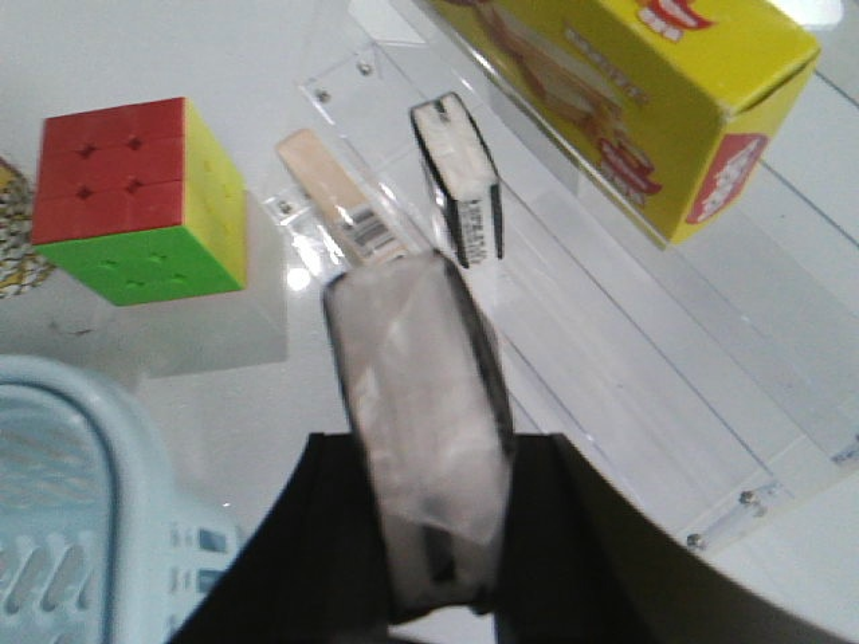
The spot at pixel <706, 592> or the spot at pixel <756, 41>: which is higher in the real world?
spot at pixel <706, 592>
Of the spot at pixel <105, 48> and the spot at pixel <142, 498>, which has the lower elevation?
spot at pixel <105, 48>
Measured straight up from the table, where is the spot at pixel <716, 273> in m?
0.000
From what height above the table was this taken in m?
0.397
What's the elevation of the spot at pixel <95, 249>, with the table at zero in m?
0.079
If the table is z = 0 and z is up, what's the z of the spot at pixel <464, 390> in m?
0.302
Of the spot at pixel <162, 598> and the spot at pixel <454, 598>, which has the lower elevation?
spot at pixel <162, 598>
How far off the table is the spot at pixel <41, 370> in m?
0.186
